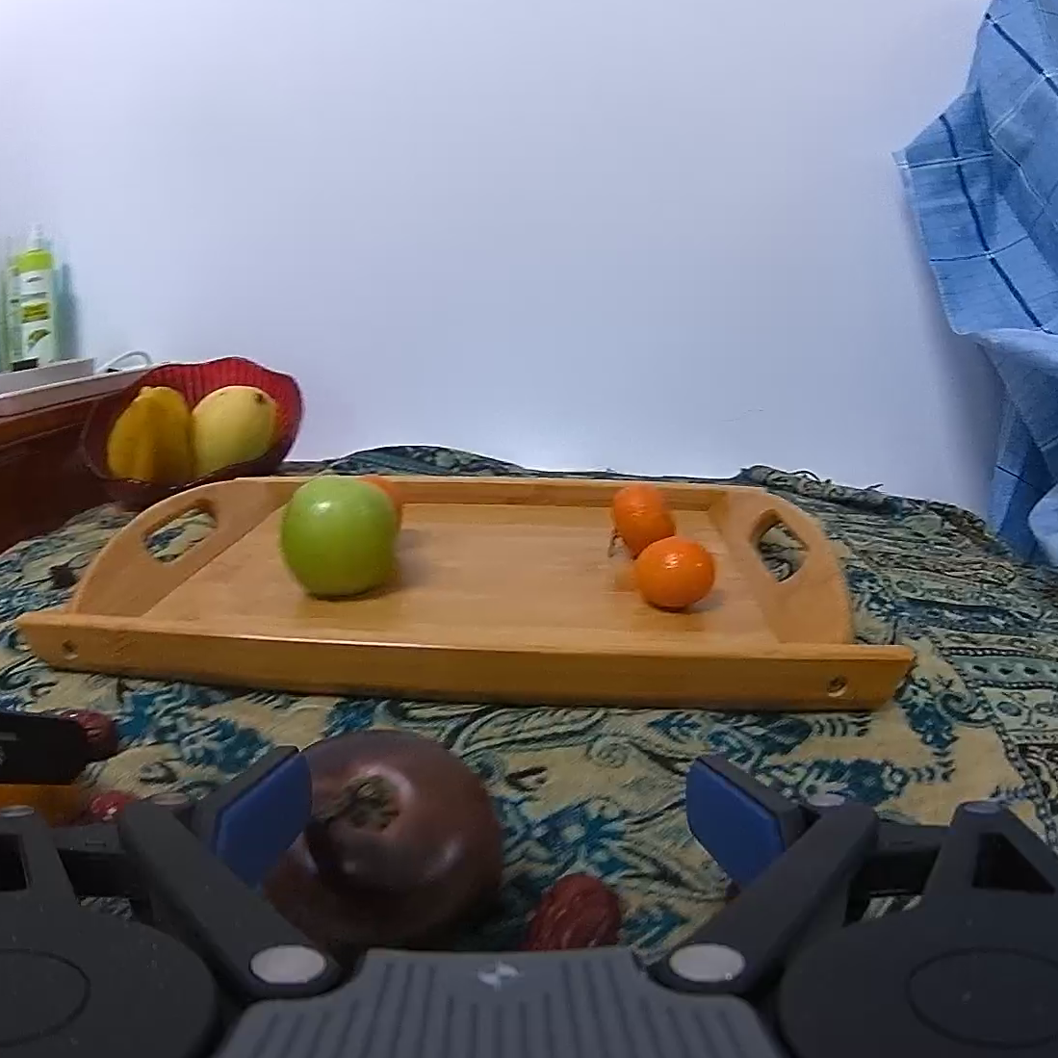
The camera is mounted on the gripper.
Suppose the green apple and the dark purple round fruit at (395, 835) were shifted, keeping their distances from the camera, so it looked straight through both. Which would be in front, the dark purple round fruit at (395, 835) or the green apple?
The dark purple round fruit
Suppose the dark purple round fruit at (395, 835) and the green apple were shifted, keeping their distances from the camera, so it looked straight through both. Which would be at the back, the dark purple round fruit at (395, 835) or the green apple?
The green apple
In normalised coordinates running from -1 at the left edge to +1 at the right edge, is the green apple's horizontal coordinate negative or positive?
Negative
